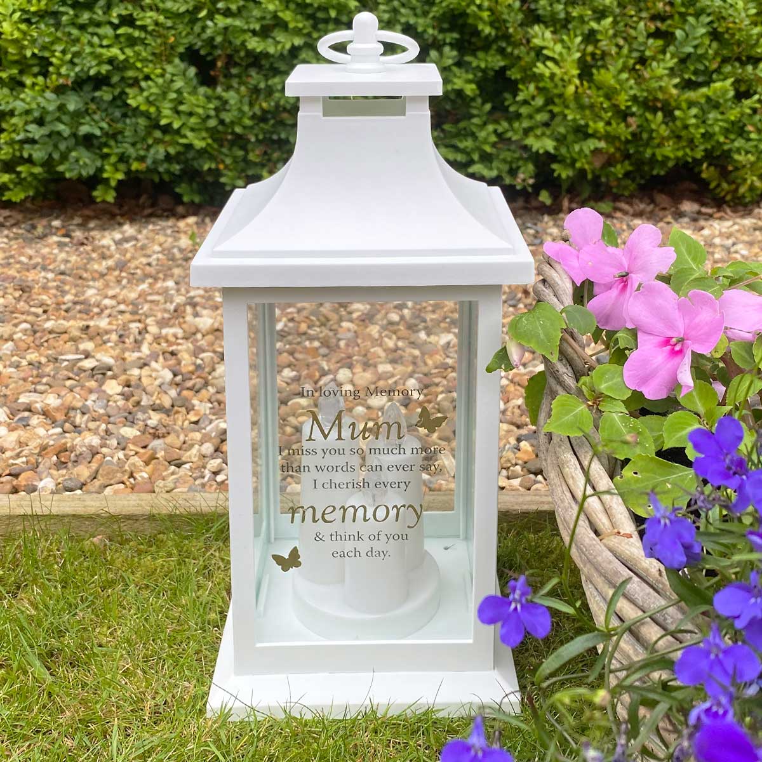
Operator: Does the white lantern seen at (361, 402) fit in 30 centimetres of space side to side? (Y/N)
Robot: Y
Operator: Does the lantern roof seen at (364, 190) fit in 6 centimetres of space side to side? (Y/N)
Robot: N
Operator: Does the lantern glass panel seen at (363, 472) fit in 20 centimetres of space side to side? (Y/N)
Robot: Y
